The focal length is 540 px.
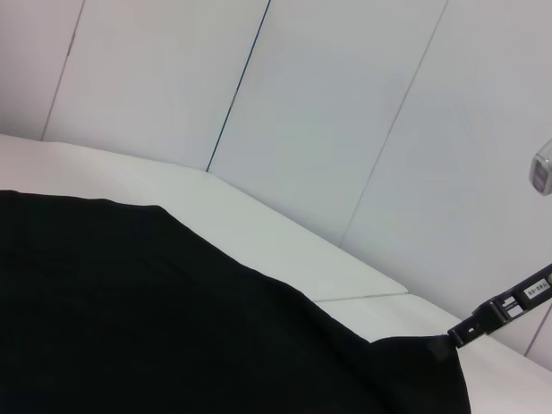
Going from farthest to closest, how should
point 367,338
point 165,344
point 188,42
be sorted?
point 188,42
point 367,338
point 165,344

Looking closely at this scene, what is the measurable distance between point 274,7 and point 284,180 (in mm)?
359

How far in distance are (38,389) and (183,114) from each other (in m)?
0.842

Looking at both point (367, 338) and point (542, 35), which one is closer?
point (367, 338)

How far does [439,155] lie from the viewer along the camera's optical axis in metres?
0.948

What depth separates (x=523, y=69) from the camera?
2.879ft

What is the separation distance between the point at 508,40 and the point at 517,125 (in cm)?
13.8

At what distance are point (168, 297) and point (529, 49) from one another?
0.692 metres

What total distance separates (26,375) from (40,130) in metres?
0.689

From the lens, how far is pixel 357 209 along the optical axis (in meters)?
1.033

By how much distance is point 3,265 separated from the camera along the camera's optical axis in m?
0.470

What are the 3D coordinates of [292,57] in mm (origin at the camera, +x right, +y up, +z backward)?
(33, 304, -1114)

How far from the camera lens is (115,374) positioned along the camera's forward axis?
0.389m

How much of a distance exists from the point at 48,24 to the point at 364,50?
1.802 feet

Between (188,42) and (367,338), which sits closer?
(367,338)

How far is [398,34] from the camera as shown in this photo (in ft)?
3.247

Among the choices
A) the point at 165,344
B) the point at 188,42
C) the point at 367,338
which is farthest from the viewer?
the point at 188,42

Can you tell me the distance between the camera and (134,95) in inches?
40.79

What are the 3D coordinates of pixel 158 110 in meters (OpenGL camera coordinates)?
(-0.232, 0.192, -1.083)

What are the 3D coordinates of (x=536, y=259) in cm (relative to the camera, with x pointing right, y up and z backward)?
(40.5, -8.2, -86.1)

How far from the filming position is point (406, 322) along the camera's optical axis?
78.1 centimetres

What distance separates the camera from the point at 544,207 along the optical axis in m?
0.858

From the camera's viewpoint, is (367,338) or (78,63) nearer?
(367,338)
